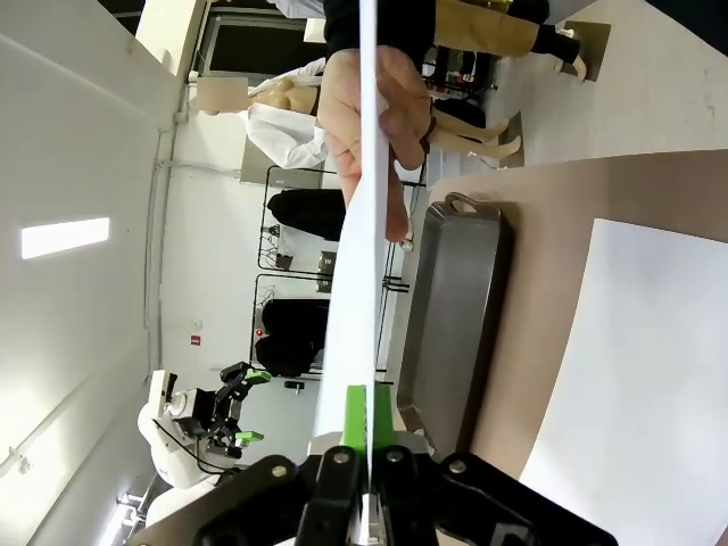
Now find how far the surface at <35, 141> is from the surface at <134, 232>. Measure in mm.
1765

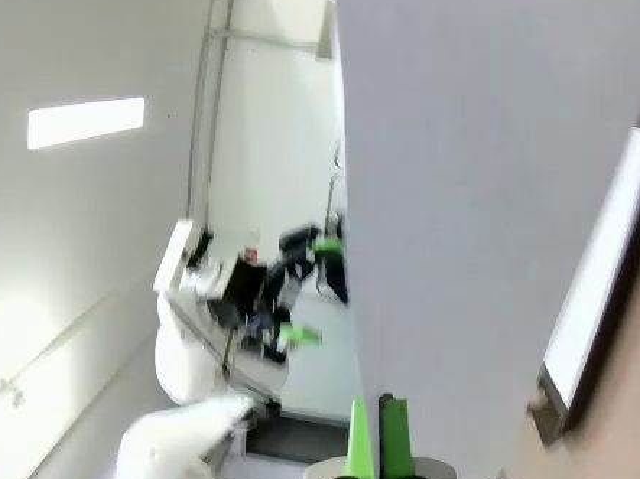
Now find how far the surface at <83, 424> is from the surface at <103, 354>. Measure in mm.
482

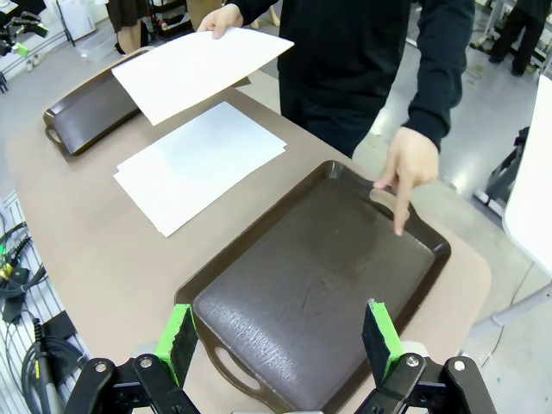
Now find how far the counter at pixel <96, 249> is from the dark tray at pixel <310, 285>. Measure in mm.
388

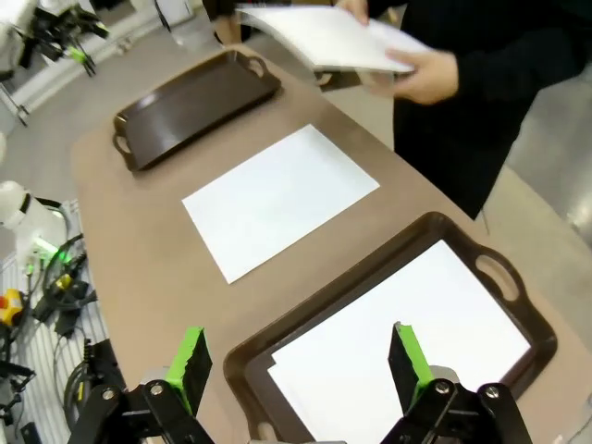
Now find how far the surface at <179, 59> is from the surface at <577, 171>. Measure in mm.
3363

